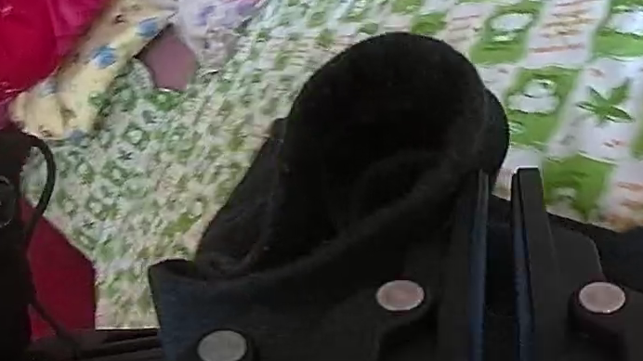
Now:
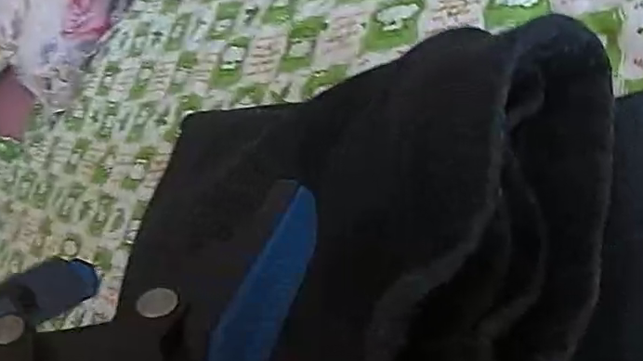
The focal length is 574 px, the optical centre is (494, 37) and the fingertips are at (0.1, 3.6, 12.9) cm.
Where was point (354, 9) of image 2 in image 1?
[473, 10]
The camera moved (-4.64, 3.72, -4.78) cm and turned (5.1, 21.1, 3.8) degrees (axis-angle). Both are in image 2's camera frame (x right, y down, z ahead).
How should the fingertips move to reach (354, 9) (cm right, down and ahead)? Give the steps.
In image 1: (473, 10)
Lens distortion: small
Corrected for the turn = (473, 10) rotated by (-5.1, -21.1, -3.8) degrees = (248, 71)
Shift in x = 248 − 354 = -106 px
Pixels from centre = 248 − 494 = -246 px
Depth = (focal length × move right − pixels from centre × move ahead) ÷ shift = (574 × (-4.64) − (-246) × (-4.78)) ÷ (-106) = (-2663.36 − 1175.88) ÷ (-106) = -3839.24 ÷ (-106) = 36.2 cm
Right of the camera ≈ -9.0 cm
Down from the camera ≈ -1.8 cm
From the fingertips = (right, down, depth) − fingertips = (-9.0, -1.8, 36.2) − (0.1, 3.6, 12.9) = (-9.1, -5.4, 23.3) cm
If I closed now, would that point be between the fingertips? no
